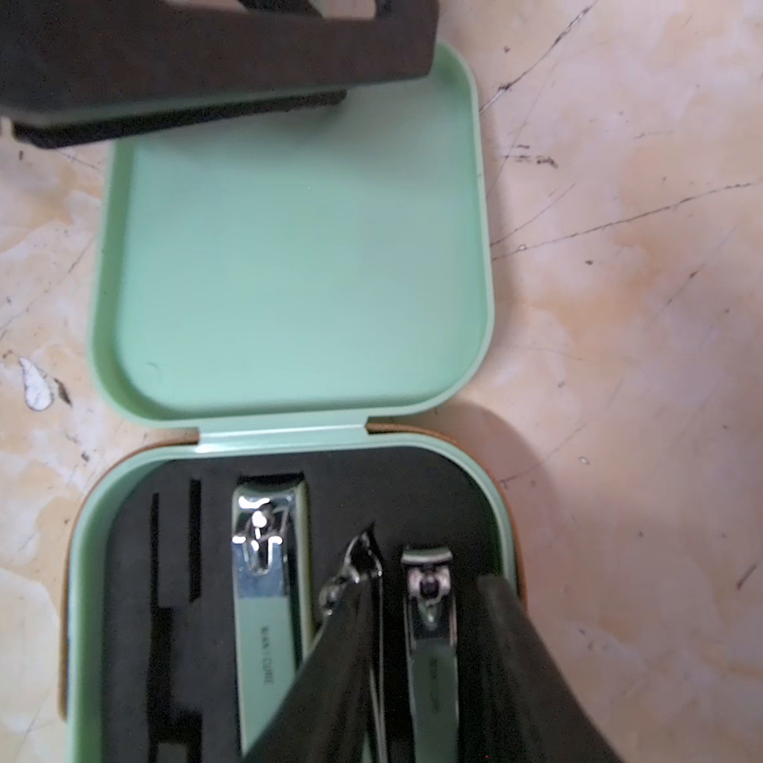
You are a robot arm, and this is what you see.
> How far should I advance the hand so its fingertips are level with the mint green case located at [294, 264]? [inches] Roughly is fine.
2 in.
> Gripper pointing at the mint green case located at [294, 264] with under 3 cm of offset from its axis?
No.
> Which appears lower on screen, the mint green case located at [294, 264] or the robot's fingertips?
The robot's fingertips.
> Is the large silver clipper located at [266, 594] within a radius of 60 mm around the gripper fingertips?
Yes.
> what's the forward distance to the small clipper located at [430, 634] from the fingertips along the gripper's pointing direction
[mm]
6 mm.
